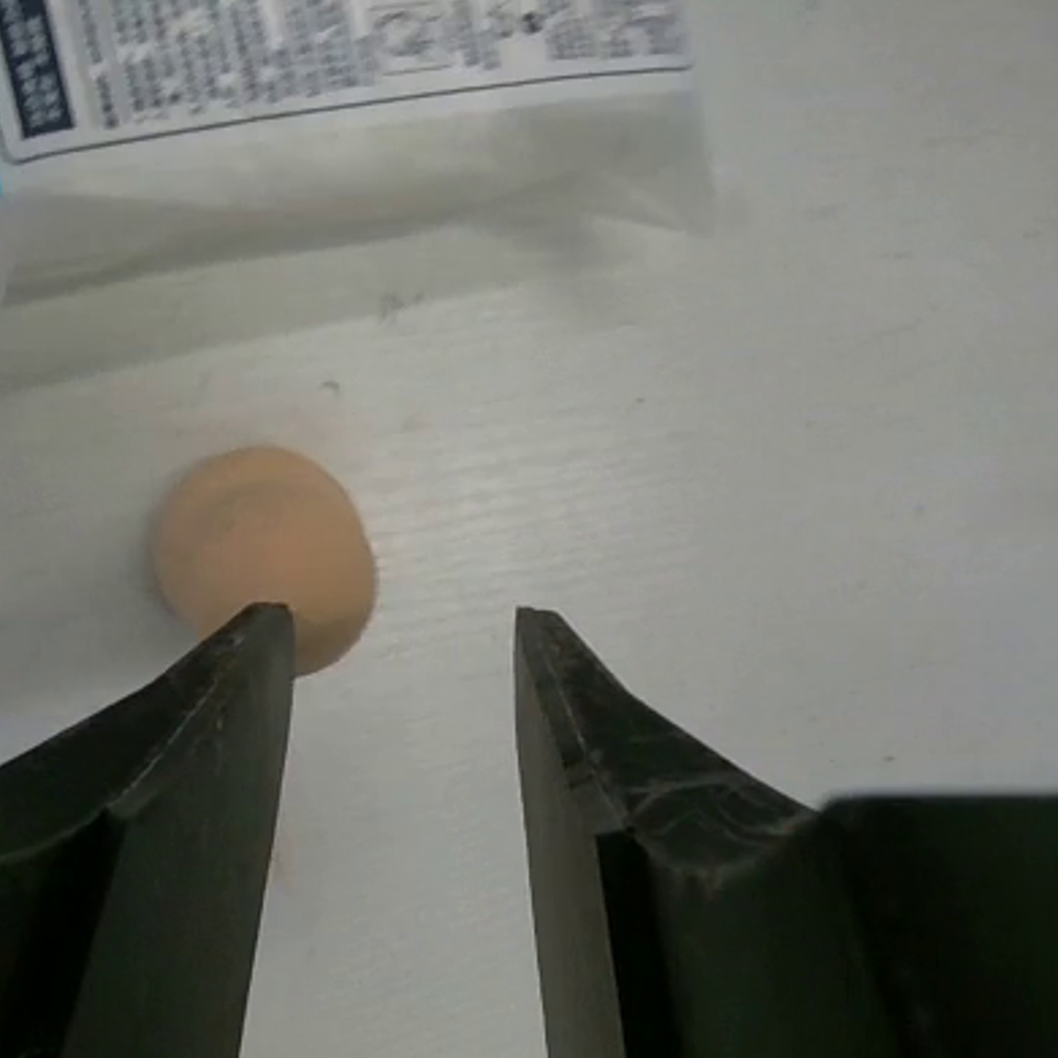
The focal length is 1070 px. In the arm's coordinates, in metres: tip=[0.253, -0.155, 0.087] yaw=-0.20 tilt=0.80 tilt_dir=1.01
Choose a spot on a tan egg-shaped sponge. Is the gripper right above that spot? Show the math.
Tan egg-shaped sponge: at (256, 527)
Spot straight below the gripper: (339, 579)
Offset right in the image ≈ -0.013 m
Offset up in the image ≈ 0.010 m
Image right, in the arm's axes = (cos(yaw), sin(yaw)) = (cos(-0.20), sin(-0.20)) = (0.980, -0.199)
Image up, in the arm's axes = (-sin(yaw), cos(yaw)) = (0.199, 0.980)
Move = offset right × image right + offset up × image up = -0.013 × (0.980, -0.199) + 0.010 × (0.199, 0.980) = (-0.011, 0.012) m
New position = tip + move = (0.253, -0.155) + (-0.011, 0.012) = (0.242, -0.143) m
Distance to move = √((-0.011)² + 0.012²) = 0.016 m
Lined up (within 0.02 m)? 0.016 < 0.02, so yes
